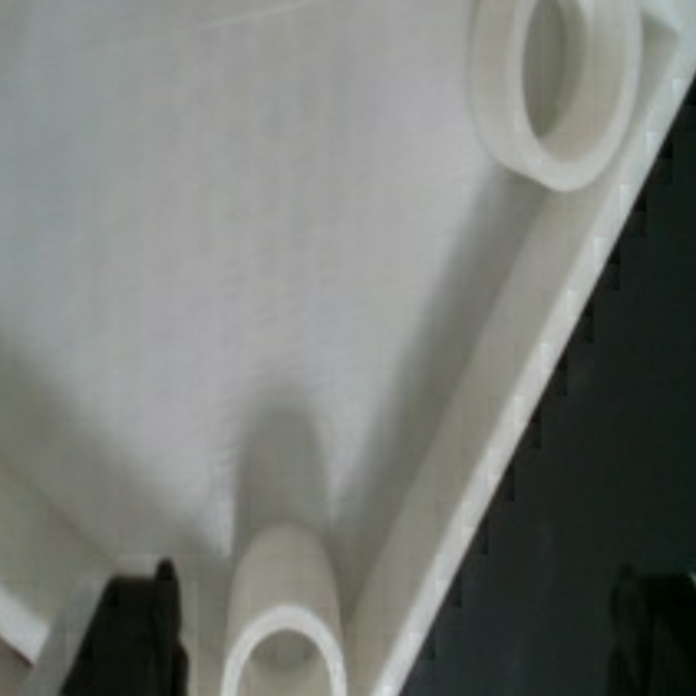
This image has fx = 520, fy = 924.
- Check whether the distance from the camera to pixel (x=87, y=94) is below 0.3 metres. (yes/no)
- yes
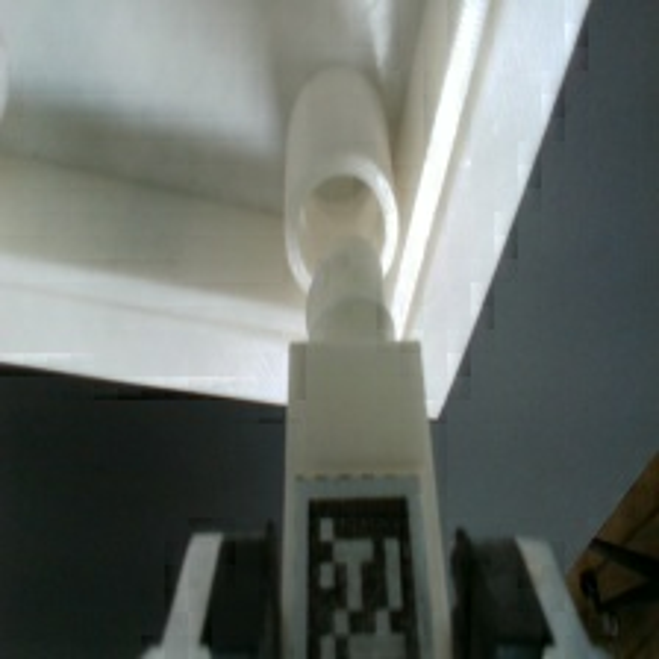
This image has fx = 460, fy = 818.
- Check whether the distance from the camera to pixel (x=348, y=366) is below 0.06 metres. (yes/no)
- no
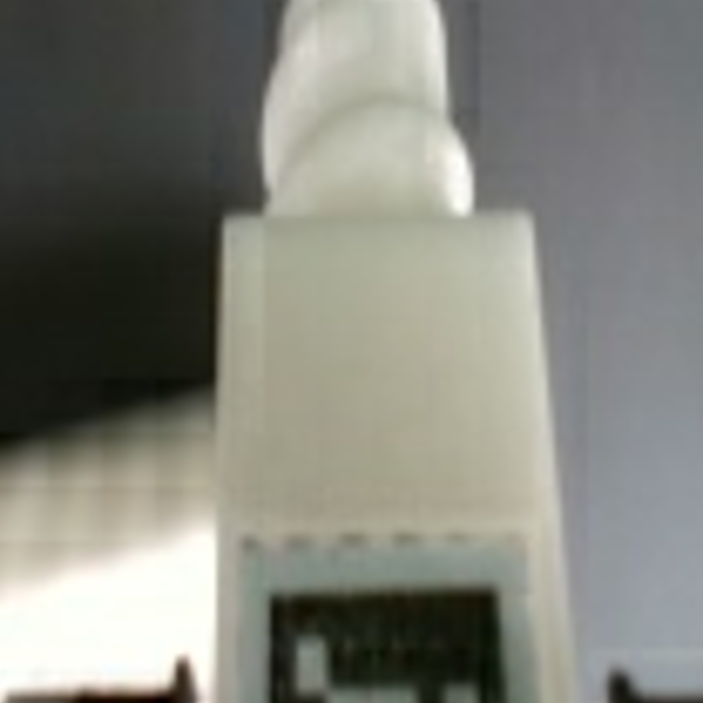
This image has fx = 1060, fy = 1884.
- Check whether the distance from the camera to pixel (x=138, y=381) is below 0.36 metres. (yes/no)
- yes
